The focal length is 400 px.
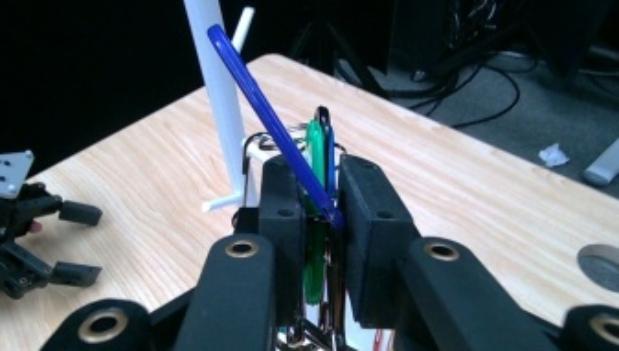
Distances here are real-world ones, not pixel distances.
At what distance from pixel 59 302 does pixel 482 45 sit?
1728 millimetres

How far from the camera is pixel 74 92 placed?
0.921 metres

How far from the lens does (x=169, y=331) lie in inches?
2.61

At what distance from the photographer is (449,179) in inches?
17.26

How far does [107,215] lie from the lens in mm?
434

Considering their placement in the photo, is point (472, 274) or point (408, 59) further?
point (408, 59)

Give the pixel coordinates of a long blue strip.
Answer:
(265,109)

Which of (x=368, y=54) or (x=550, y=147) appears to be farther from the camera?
(x=368, y=54)

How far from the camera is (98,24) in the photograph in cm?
90.1

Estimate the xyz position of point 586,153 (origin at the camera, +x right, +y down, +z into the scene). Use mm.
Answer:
(909, -73, 1360)

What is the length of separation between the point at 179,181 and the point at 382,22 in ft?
4.085

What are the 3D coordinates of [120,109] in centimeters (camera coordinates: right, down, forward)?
(-49.9, -17.4, 102.1)

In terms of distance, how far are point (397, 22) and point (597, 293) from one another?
132.3 centimetres

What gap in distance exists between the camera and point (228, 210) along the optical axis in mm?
428

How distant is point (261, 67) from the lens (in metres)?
0.639

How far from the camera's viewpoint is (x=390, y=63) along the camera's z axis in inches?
63.88

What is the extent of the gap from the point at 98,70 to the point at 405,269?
1.056m

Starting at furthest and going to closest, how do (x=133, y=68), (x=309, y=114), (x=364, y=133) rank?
(x=133, y=68) > (x=309, y=114) > (x=364, y=133)
